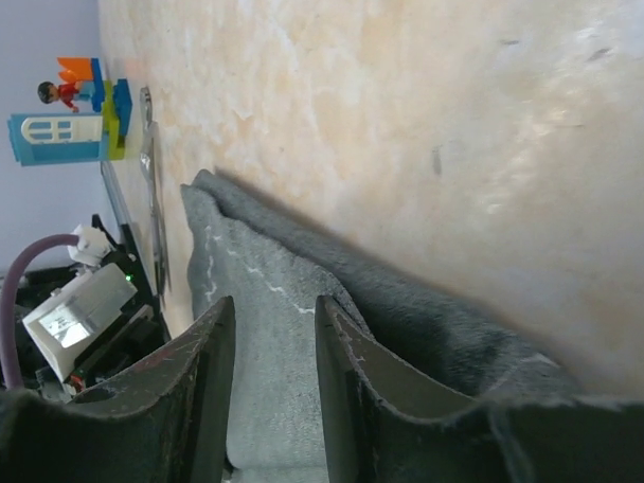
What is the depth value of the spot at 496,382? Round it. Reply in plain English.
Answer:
11 cm from the camera.
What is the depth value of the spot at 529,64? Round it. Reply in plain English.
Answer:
10 cm from the camera.
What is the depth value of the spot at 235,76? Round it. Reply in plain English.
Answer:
23 cm from the camera.
